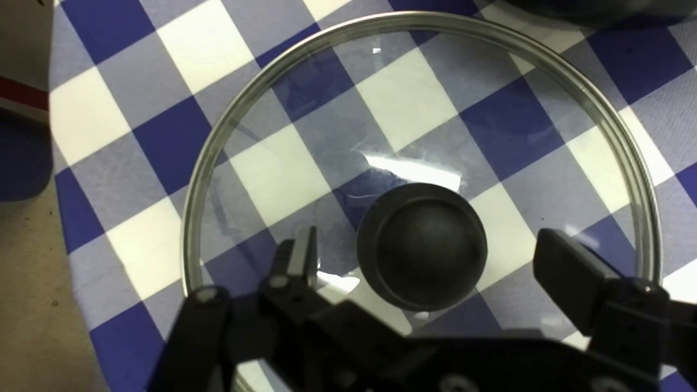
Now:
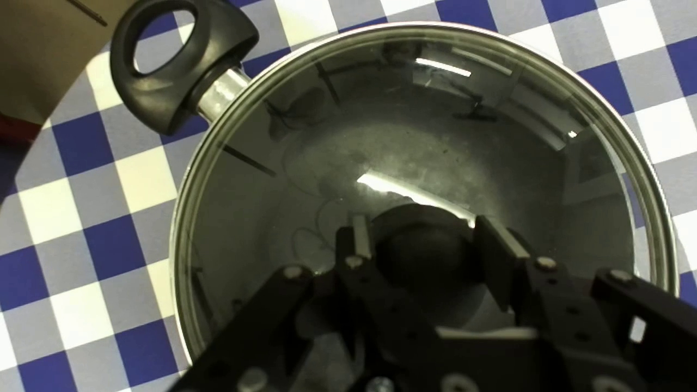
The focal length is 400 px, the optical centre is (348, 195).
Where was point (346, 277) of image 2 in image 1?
on the gripper
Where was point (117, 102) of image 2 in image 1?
out of view
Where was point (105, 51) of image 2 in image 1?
out of view
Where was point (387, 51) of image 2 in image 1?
out of view
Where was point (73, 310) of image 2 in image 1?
[191, 39]
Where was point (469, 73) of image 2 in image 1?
out of view
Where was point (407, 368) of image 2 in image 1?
on the gripper
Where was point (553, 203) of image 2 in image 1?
out of view
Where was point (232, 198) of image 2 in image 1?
out of view
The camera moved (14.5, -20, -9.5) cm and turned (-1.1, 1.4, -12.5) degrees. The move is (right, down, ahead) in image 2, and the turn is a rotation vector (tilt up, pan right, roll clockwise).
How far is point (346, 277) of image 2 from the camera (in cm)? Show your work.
Same point in image 1: it moves with the camera, so can't triangulate
Depth by eye: about 11.8 cm
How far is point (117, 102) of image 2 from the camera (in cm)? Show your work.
Same point in image 1: out of view, so can't triangulate
Depth by eye: about 31.9 cm
